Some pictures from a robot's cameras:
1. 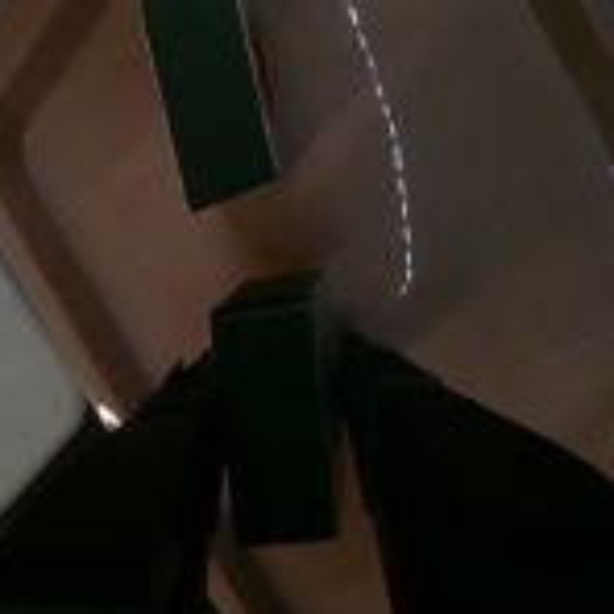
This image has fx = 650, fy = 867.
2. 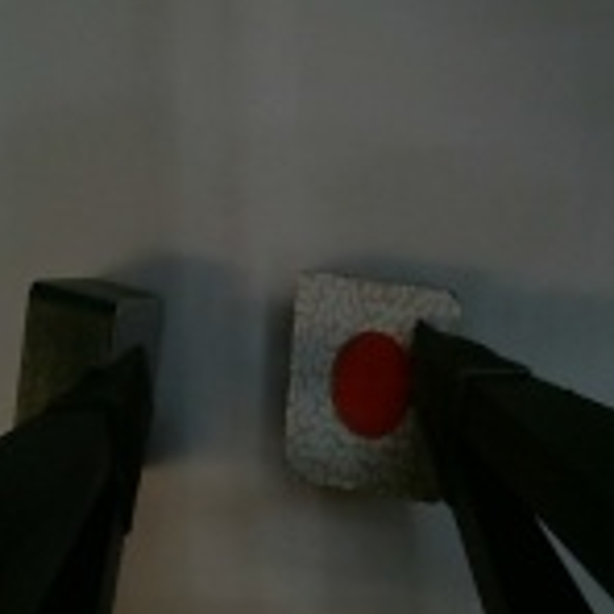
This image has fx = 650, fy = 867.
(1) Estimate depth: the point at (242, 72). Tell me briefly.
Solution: Looks like 6.4 inches.
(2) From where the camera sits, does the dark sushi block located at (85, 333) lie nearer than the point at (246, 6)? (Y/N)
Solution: Y
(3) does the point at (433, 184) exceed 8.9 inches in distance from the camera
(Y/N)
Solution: N
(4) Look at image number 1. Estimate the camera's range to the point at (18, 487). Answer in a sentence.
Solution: It's about 7.3 inches away.
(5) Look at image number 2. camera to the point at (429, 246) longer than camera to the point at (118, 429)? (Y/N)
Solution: Y
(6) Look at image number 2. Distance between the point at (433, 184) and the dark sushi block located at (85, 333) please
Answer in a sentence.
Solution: I'd say 3.4 inches.
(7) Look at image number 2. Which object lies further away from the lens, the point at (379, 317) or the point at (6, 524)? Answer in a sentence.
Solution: The point at (379, 317) sits farther back.
